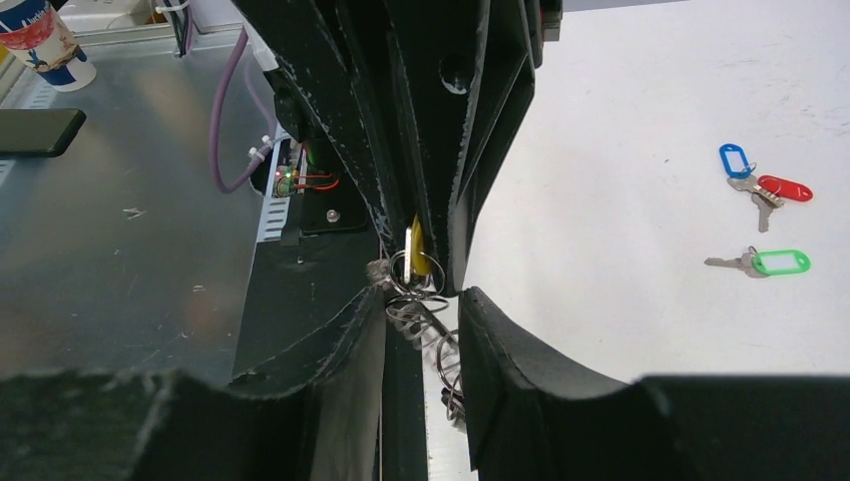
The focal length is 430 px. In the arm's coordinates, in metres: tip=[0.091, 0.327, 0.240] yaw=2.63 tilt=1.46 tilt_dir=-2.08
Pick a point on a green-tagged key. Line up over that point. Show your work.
Green-tagged key: pixel (774, 263)
Where the gripper would land: (421, 295)
Offset right in the image ~ 0.297 m
Offset up in the image ~ 0.129 m
Image right, in the arm's axes = (cos(yaw), sin(yaw)) = (cos(2.63), sin(2.63)) = (-0.872, 0.490)
Image up, in the arm's axes = (-sin(yaw), cos(yaw)) = (-0.490, -0.872)
Move = offset right * image right + offset up * image up = 0.297 * (-0.872, 0.490) + 0.129 * (-0.490, -0.872) = (-0.322, 0.033) m
Target = tip + move = (0.091, 0.327) + (-0.322, 0.033) = (-0.231, 0.360) m
Length of the move = sqrt((-0.322)**2 + 0.033**2) = 0.324 m
Lined up already (within 0.02 m)? 0.324 >= 0.02, so no
